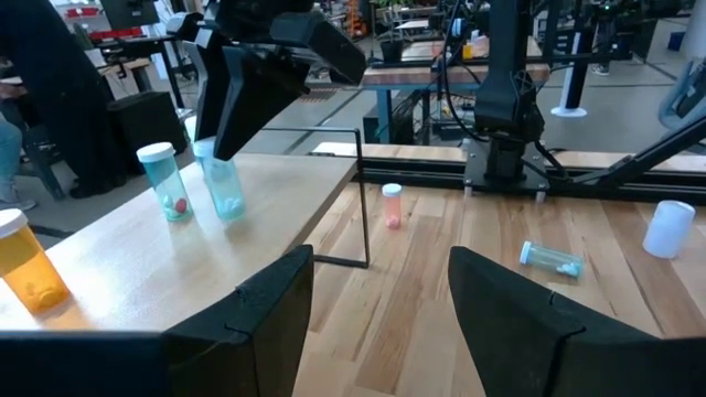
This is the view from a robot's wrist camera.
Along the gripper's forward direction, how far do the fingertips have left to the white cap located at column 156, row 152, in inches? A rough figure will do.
Approximately 7 inches.
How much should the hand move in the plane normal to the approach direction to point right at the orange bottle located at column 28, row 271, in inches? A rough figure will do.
8 inches to the left; 2 inches down.
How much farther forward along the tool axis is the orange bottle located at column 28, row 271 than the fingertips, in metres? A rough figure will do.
Approximately 0.09 metres.
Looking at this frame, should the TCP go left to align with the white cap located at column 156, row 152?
Yes.
